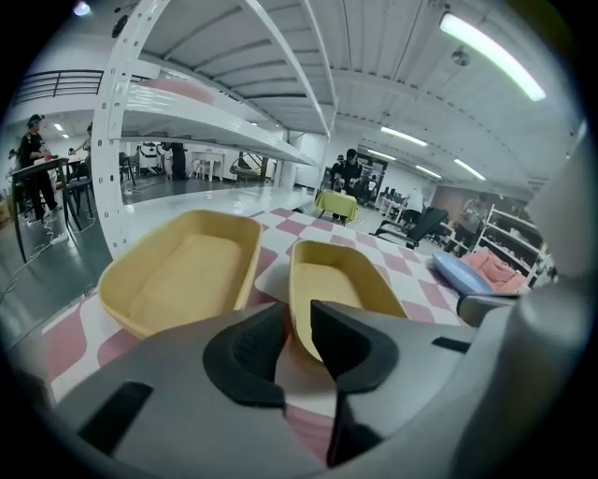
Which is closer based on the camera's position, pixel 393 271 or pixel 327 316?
pixel 327 316

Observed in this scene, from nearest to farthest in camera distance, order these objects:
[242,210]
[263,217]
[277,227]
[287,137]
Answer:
[277,227] → [263,217] → [242,210] → [287,137]

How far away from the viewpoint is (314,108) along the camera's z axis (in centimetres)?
86.2

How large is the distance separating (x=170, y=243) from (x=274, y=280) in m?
0.145

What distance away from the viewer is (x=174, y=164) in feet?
8.184

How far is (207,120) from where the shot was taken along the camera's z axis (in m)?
0.247

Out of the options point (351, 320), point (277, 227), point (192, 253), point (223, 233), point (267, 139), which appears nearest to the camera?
point (351, 320)

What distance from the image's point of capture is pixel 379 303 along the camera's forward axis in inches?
5.59

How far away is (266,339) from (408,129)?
4.819 metres

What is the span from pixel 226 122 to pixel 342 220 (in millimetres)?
2787

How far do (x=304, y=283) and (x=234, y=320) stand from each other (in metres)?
0.109

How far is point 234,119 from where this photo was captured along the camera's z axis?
0.315 metres

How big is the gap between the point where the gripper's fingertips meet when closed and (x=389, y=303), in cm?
10.3

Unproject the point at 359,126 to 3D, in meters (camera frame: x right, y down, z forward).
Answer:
(1.834, -3.182, 3.332)

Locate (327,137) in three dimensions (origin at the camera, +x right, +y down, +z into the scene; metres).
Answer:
(0.389, -1.232, 1.560)

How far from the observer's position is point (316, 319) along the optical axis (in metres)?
0.091

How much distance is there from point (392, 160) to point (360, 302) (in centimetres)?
601.1

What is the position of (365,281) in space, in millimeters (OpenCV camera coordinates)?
(90, 61, 169)

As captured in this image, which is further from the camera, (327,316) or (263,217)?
(263,217)

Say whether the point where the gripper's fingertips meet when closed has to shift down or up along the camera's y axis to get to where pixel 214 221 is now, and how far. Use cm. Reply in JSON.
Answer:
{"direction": "up", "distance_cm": 7.4}

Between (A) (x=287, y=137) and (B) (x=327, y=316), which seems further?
(A) (x=287, y=137)

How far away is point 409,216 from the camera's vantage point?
11.587 ft

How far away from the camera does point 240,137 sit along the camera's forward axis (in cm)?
45.1

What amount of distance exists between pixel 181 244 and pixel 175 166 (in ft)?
13.017

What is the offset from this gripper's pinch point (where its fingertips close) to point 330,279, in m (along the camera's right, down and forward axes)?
(0.037, 0.007, 0.074)

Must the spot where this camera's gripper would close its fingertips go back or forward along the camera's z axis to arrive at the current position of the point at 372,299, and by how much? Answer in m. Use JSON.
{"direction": "forward", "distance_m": 0.041}

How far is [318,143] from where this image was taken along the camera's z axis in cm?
436.7
